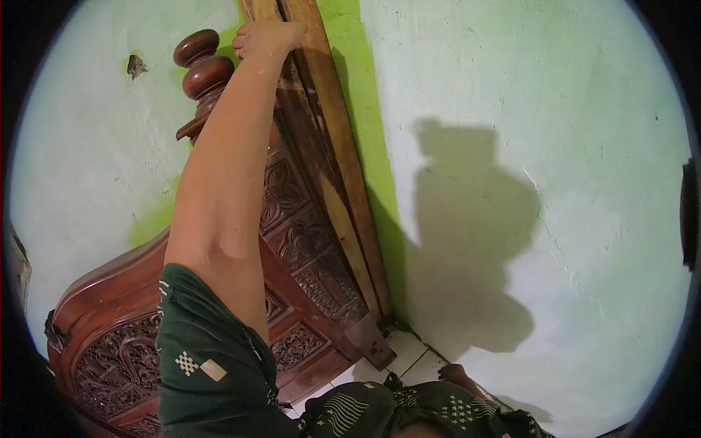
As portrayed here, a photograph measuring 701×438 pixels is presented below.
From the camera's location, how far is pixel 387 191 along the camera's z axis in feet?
1.802

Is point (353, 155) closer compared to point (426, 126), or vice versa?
point (426, 126)

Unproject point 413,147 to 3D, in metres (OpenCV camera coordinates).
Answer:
(0.108, -0.123, 0.392)

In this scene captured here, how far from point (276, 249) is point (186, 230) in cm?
26.4

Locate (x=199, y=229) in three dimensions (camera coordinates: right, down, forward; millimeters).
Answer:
(-119, 11, 141)

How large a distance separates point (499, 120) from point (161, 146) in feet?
1.909

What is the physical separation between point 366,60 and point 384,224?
0.459 meters

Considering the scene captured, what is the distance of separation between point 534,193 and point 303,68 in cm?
46.7

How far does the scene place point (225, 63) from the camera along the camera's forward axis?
0.805ft

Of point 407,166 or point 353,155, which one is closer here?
point 407,166

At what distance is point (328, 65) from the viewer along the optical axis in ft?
1.281

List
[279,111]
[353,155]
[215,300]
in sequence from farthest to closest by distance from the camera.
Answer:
[353,155] > [279,111] > [215,300]

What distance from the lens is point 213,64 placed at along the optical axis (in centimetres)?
23.6

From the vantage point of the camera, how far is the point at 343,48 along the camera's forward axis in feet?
1.143

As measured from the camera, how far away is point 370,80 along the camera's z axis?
1.175 ft

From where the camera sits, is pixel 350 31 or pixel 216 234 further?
pixel 350 31

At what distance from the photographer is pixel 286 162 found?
1.131 feet

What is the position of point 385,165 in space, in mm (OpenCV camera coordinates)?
(68, -109, 488)

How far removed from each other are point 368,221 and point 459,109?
0.481m

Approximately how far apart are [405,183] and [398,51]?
0.902 ft

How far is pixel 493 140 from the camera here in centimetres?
25.1

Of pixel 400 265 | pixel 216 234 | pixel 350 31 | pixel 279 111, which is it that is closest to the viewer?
pixel 216 234

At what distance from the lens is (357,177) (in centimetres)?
58.5
